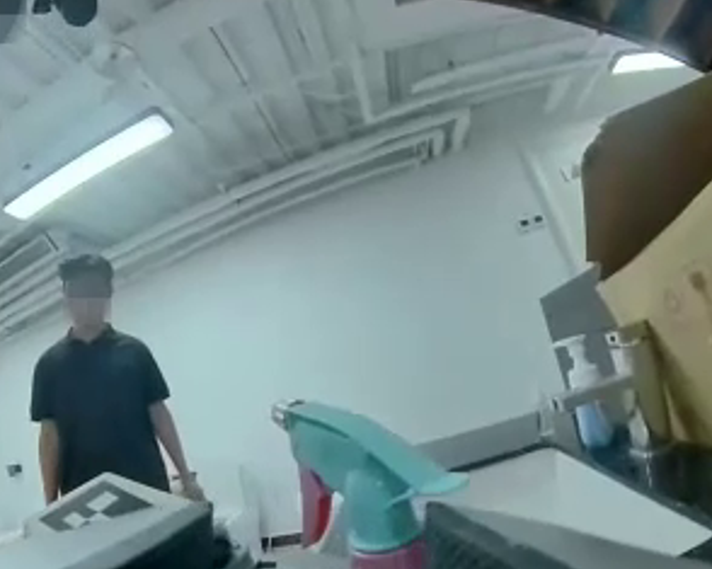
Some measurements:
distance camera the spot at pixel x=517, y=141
2.60 meters

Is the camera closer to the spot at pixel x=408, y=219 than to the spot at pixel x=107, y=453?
No

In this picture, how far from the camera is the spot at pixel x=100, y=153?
1.57 meters

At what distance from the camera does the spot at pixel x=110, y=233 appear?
2.63 meters

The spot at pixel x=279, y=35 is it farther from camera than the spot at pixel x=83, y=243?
No

